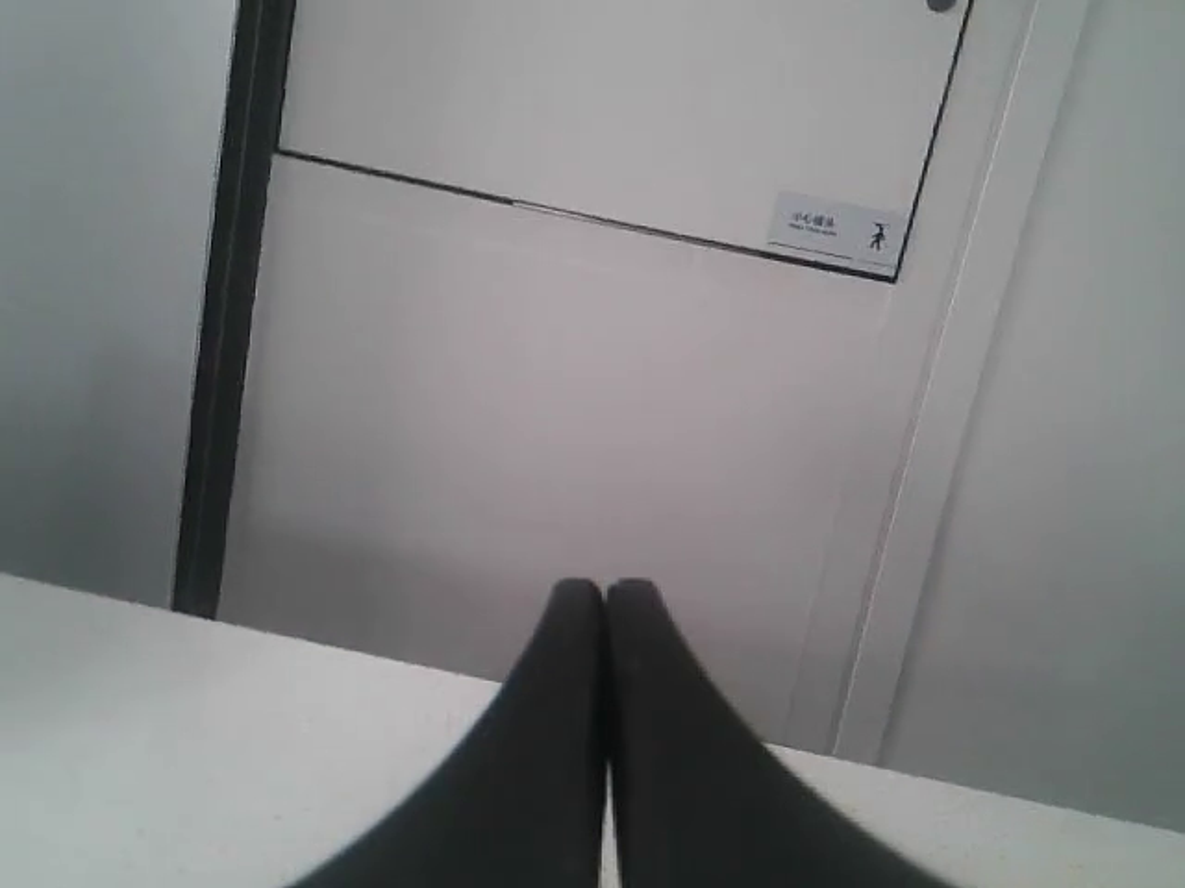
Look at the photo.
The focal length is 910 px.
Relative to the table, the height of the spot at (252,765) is 0.0 in.
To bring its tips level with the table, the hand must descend 13.1 in.
